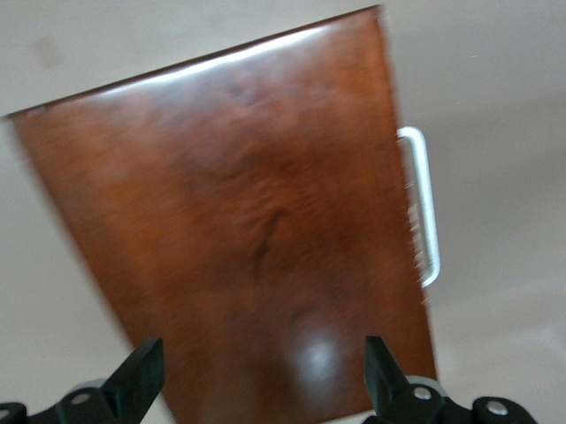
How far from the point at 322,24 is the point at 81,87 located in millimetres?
330

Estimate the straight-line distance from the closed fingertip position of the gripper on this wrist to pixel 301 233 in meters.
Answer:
0.114

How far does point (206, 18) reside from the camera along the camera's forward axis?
0.393m

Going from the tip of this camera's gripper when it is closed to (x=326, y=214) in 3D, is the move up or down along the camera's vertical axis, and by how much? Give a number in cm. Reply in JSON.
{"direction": "up", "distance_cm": 6.3}

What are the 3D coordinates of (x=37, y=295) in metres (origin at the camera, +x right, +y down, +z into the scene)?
(-0.364, 0.117, 0.498)

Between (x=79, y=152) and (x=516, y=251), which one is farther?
(x=516, y=251)

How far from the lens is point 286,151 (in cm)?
24.3

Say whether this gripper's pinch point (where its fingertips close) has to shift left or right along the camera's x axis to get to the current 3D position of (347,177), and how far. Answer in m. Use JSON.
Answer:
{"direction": "right", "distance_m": 0.055}

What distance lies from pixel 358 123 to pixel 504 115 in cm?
33.0

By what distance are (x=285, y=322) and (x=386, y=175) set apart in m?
0.148

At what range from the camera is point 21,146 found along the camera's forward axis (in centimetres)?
22.9

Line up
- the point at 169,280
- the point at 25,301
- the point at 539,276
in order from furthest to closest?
1. the point at 539,276
2. the point at 25,301
3. the point at 169,280

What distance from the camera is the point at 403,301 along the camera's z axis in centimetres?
29.4

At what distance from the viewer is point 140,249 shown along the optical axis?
260mm

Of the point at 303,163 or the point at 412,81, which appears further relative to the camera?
the point at 412,81

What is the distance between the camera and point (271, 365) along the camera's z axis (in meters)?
0.308

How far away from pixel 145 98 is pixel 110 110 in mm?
25

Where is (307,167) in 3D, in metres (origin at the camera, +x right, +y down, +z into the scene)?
(0.016, -0.035, 0.248)

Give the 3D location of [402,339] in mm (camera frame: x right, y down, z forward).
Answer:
(106, 112, 308)

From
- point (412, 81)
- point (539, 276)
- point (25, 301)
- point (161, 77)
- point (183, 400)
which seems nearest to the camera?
point (161, 77)

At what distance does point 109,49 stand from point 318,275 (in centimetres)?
35.6

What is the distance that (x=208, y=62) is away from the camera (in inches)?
8.72

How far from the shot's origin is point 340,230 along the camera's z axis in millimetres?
267

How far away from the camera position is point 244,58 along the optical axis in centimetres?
22.2

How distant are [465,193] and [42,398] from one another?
29.25 inches

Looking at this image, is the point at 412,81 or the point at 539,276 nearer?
the point at 412,81

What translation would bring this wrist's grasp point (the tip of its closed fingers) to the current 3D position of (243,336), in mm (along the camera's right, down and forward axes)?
(-26, 42, 131)
